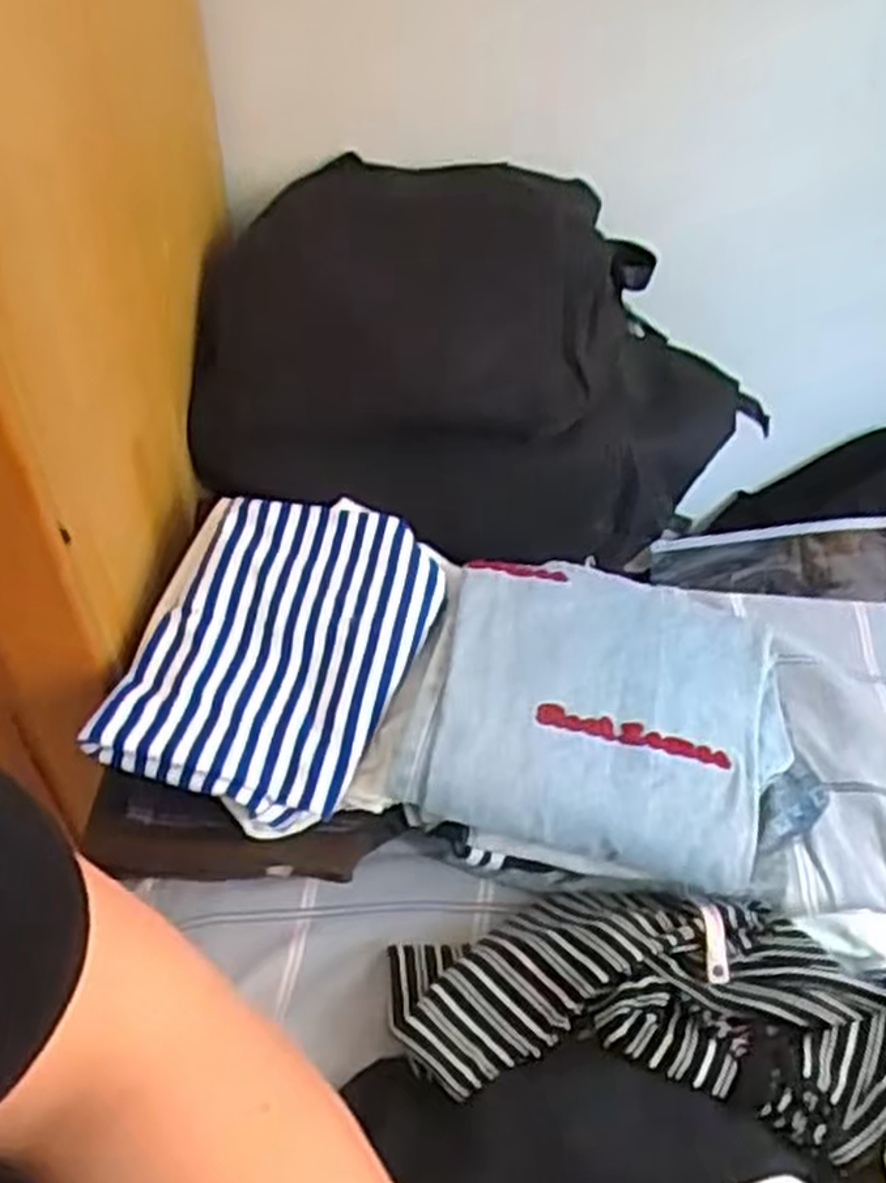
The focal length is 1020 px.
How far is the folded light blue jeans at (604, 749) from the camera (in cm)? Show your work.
Endpoints: (440, 693), (794, 759)
Actual span ≈ 29.0 cm
Span in the image = √((794 - 440)² + (759 - 693)²) = 360 px
Distance from the camera = focal length × actual span / span in the image = 1020 × 29.0 / 360 = 82.2 cm
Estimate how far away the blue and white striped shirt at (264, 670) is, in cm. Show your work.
Endpoints: (349, 499), (197, 793)
Actual span ≈ 26.3 cm
Span in the image = √((349 - 197)² + (793 - 499)²) = 331 px
Distance from the camera = focal length × actual span / span in the image = 1020 × 26.3 / 331 = 81.0 cm
